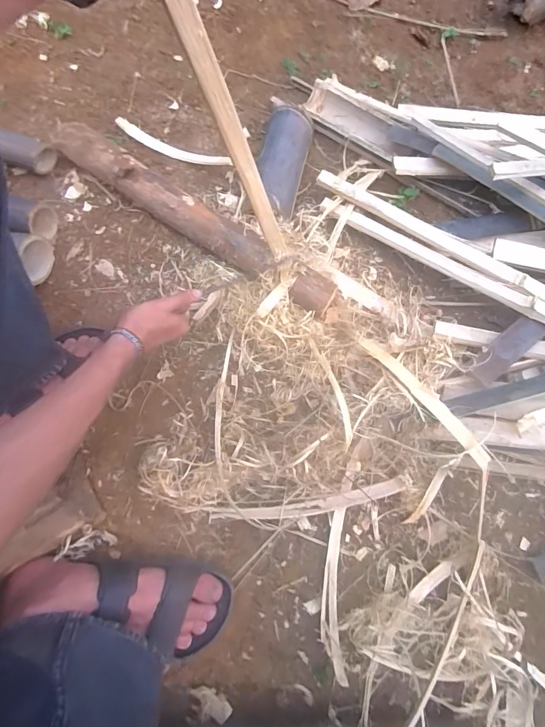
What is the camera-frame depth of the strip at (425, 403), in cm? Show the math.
Edges: (361, 337), (488, 467)
Real size across the line of sight ≈ 27.4 cm
Size in the image = sqrt((488 - 361)^2 + (467 - 337)^2) = 182 px
Focal length ≈ 390 px
Distance from the camera = focal length * real size / size in the image = 390 * 27.4 / 182 = 58.7 cm
